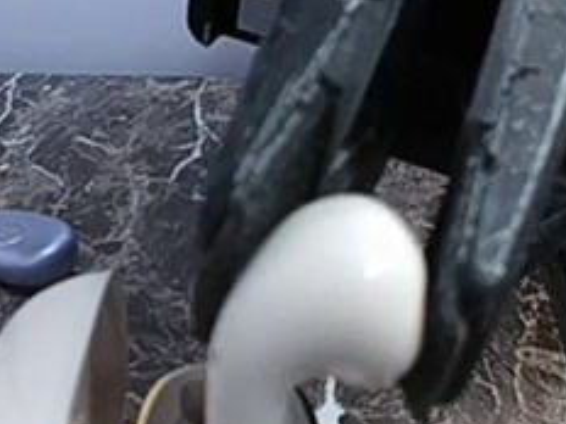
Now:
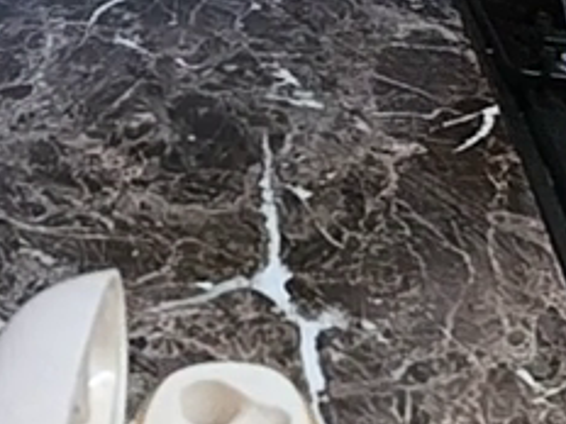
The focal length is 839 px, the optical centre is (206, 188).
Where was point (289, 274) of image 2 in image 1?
[342, 410]
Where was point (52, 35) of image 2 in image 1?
[138, 192]
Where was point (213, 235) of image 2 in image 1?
hidden
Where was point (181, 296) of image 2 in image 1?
out of view
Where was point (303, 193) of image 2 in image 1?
hidden
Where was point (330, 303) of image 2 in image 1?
out of view
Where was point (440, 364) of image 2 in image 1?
out of view
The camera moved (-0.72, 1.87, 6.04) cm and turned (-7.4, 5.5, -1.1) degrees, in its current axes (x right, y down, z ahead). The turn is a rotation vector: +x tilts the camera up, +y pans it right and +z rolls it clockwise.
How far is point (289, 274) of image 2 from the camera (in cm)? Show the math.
Match in image 1: (342, 410)
Lens distortion: too large to triangulate
Depth by eye ≈ 29.5 cm
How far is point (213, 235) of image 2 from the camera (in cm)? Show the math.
Match in image 1: hidden, so can't triangulate
Depth by eye ≈ 31.2 cm
